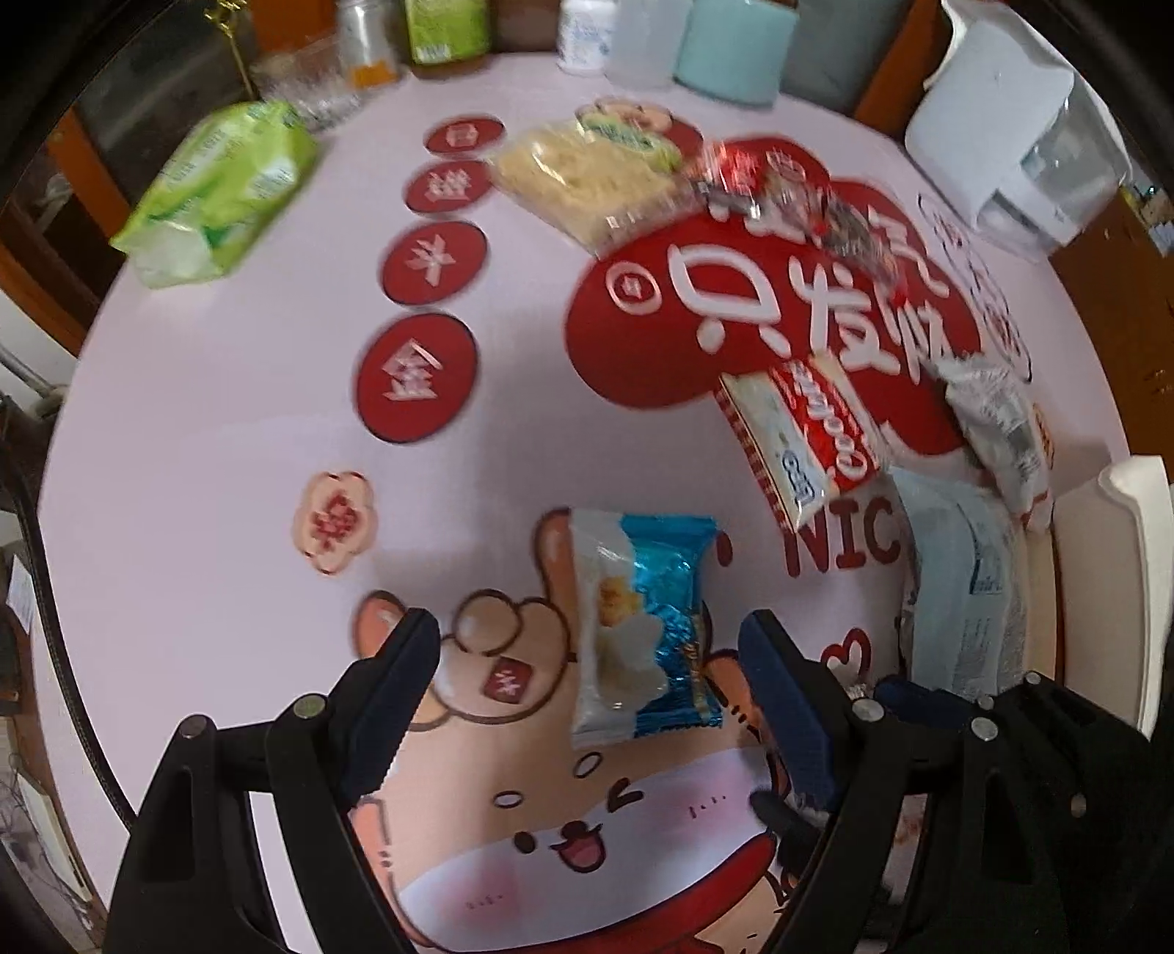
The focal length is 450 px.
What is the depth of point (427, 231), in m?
0.197
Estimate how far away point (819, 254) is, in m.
0.223
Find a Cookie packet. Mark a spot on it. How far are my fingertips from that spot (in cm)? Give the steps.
Where the fingertips would meet: at (583, 615), depth ≈ 13.1 cm
Cookie packet: at (642, 684), depth ≈ 13.2 cm
Forward = object depth − fingertip depth = 13.2 − 13.1 = 0.1 cm
Right of the fingertips ≈ 1.9 cm
Down from the fingertips ≈ 2.4 cm
Distance = √(forward² + right² + down²) = √(0.1² + 1.9² + 2.4²) = 3.1 cm
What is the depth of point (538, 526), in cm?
16.2
